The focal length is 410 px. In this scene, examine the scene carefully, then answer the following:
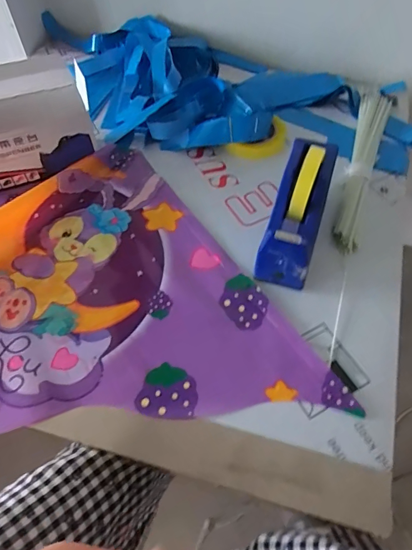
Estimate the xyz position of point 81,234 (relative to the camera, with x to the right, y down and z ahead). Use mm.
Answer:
(-189, -62, 636)

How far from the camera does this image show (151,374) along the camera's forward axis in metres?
0.505

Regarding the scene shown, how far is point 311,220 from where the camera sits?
1.826 feet

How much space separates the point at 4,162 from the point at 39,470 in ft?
1.467

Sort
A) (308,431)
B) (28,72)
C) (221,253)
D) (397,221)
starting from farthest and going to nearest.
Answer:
(397,221) → (28,72) → (221,253) → (308,431)

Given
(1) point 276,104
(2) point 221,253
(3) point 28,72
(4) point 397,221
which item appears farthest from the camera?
(4) point 397,221

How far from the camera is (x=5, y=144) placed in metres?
0.620

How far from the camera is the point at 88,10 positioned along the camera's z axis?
1185mm

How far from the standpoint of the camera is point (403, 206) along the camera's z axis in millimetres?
1190

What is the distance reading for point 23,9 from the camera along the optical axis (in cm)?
104.2

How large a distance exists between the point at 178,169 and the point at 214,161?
65 mm

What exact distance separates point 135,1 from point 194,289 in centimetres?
100.3

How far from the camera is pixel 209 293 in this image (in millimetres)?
573

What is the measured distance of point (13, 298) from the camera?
57.0cm

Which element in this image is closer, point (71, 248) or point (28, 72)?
point (71, 248)

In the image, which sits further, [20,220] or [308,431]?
[20,220]

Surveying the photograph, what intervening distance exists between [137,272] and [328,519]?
38.2cm

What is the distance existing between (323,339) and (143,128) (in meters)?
0.479

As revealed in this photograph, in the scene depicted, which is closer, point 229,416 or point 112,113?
point 229,416

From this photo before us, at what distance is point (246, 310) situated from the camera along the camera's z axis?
1.822ft

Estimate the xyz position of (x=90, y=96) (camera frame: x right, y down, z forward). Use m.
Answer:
(-0.230, -0.356, 0.839)

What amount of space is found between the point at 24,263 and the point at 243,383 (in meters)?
0.359

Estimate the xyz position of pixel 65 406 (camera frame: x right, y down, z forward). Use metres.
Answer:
(-0.165, 0.155, 0.489)
